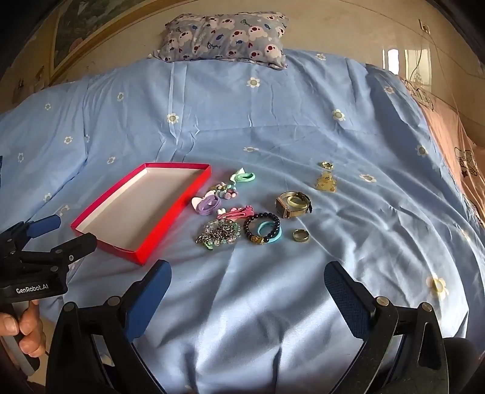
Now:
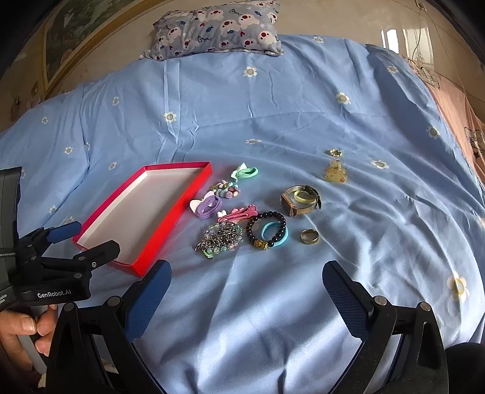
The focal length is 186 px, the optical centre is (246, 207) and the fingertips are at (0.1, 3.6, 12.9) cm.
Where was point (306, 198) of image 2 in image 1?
[298, 203]
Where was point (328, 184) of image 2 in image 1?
[319, 192]
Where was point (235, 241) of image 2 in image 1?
[234, 236]
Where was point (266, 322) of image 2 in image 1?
[263, 306]
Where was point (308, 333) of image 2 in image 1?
[300, 316]
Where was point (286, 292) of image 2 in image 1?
[280, 281]
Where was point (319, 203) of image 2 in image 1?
[310, 208]
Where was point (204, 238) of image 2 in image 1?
[204, 231]
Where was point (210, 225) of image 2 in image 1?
[209, 221]
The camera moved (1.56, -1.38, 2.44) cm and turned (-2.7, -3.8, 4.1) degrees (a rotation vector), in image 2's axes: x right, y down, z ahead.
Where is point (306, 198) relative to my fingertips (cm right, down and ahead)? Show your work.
In image 1: (298, 203)
Lens distortion: small
Without the rotation = (298, 203) rotated by (2.7, 3.8, -4.1) degrees = (311, 190)
Parallax in y = 190 − 198 = -8 px, too small to triangulate
Depth by eye ≈ 27.0 cm
Right of the camera ≈ 9.1 cm
Down from the camera ≈ -1.4 cm
Offset = (right, down, depth) − fingertips = (9.1, -1.4, 27.0) − (0.1, 3.6, 12.9) = (9.0, -5.0, 14.1) cm
If I closed now, would that point be between the fingertips? no
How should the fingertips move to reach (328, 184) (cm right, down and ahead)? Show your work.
In image 1: (319, 192)
Lens distortion: small
Without the rotation = (319, 192) rotated by (2.7, 3.8, -4.1) degrees = (332, 177)
Parallax in y = 177 − 184 = -7 px, too small to triangulate
Depth by eye ≈ 28.2 cm
Right of the camera ≈ 13.5 cm
Down from the camera ≈ -3.8 cm
Offset = (right, down, depth) − fingertips = (13.5, -3.8, 28.2) − (0.1, 3.6, 12.9) = (13.4, -7.4, 15.3) cm
If I closed now, would that point be between the fingertips? no
